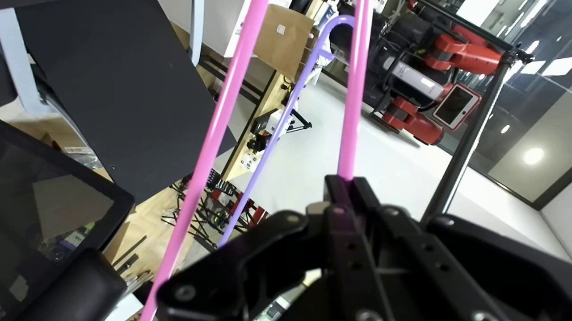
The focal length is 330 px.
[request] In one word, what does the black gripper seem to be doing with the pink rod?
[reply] Holding
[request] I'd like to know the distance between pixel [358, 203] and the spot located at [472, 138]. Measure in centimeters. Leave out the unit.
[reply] 42
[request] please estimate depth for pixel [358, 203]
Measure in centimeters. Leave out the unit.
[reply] 15
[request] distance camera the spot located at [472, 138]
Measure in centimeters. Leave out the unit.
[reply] 49
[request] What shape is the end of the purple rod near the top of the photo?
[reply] A curved hook
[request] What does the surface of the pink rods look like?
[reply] It is smooth and shiny, in a plain colour with no pattern.
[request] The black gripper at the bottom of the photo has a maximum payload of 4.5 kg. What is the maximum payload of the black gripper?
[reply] The black gripper's maximum payload is 4.5 kg.
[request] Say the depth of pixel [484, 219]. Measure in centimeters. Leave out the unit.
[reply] 214
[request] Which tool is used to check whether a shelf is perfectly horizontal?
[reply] A spirit level
